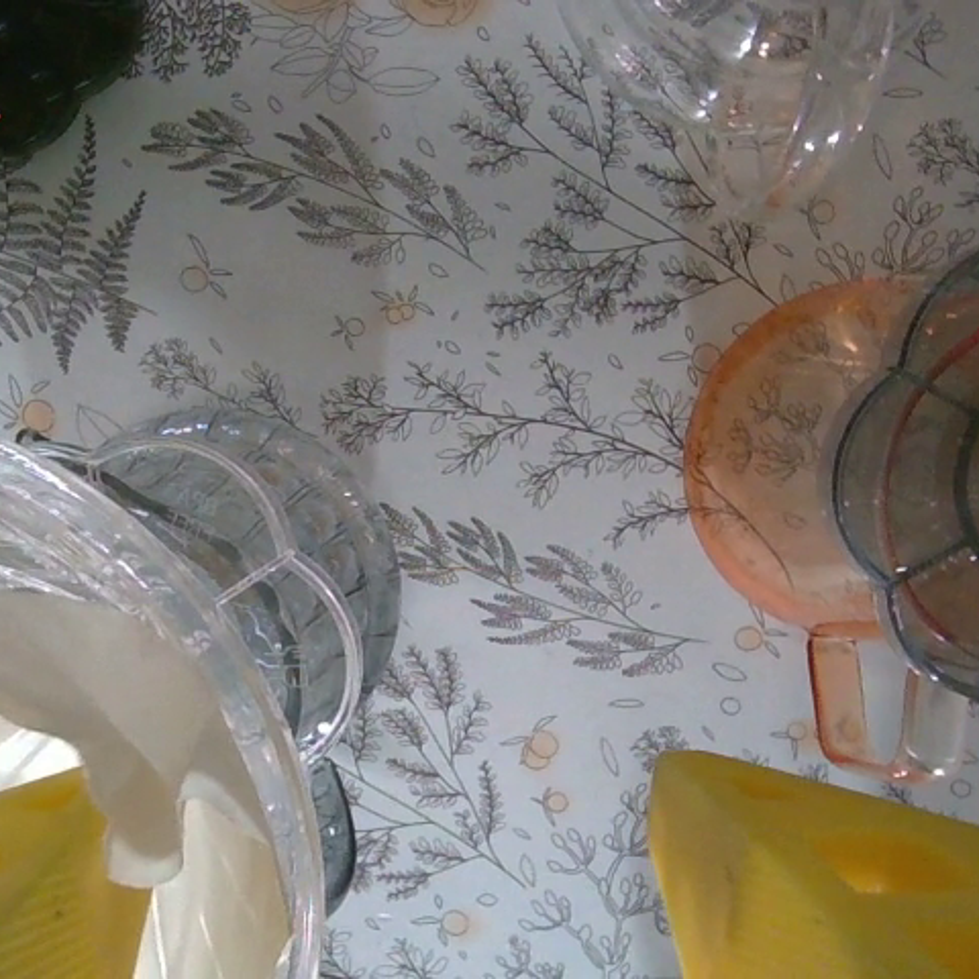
To line the gripper up with the dark scalloped lid seen at <961, 470> in its own frame, it must move 1.1 centimeters up.
The side of the gripper that the dark scalloped lid seen at <961, 470> is on is the right.
The left/right gap between the gripper fingers and the pink cup seen at <778, 490> measures 11.8 centimeters to the right.
